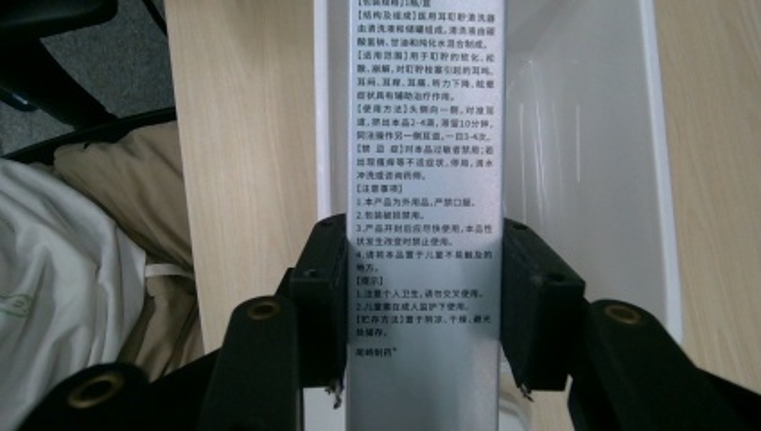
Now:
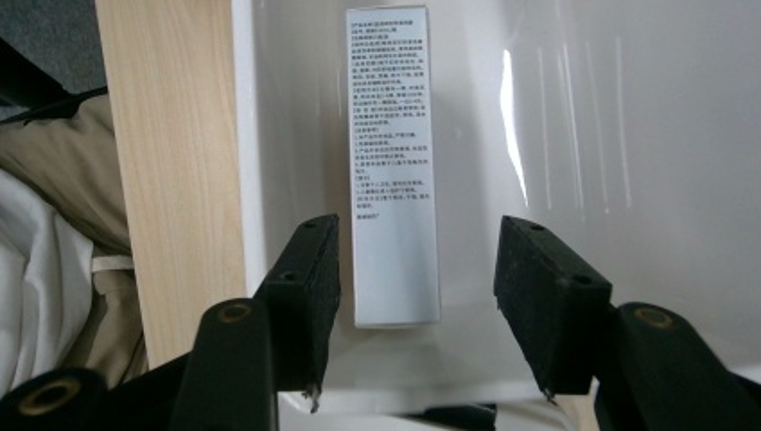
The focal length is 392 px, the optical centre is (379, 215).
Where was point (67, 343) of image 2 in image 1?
[126, 336]
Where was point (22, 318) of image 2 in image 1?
[94, 313]
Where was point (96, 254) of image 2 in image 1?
[148, 262]
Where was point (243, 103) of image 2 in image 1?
[322, 179]
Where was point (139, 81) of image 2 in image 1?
[203, 127]
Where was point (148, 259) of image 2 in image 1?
[207, 269]
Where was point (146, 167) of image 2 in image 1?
[207, 196]
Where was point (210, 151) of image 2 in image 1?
[260, 185]
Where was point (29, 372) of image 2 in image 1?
[99, 358]
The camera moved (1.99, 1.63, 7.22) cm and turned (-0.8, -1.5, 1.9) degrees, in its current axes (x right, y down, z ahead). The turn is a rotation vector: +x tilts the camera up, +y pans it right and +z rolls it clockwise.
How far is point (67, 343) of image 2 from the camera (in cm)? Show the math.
In image 1: (126, 336)
Lens distortion: small
Without the rotation = (126, 336) rotated by (0.8, 1.5, -1.9) degrees = (145, 336)
Parallax in x = 145 − 67 = 78 px
Pixels from centre = 145 − 379 = -234 px
Depth = (focal length × move right − pixels from centre × move ahead) ÷ parallax = (392 × 1.99 − (-234) × 7.22) ÷ 78 = (780.08 − (-1689.48)) ÷ 78 = 2469.56 ÷ 78 = 31.7 cm
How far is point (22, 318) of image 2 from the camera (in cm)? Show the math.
In image 1: (94, 313)
Lens distortion: small
Without the rotation = (94, 313) rotated by (0.8, 1.5, -1.9) degrees = (114, 314)
Parallax in x = 114 − 22 = 92 px
Pixels from centre = 114 − 379 = -265 px
Depth = (focal length × move right − pixels from centre × move ahead) ÷ parallax = (392 × 1.99 − (-265) × 7.22) ÷ 92 = (780.08 − (-1913.3)) ÷ 92 = 2693.38 ÷ 92 = 29.3 cm
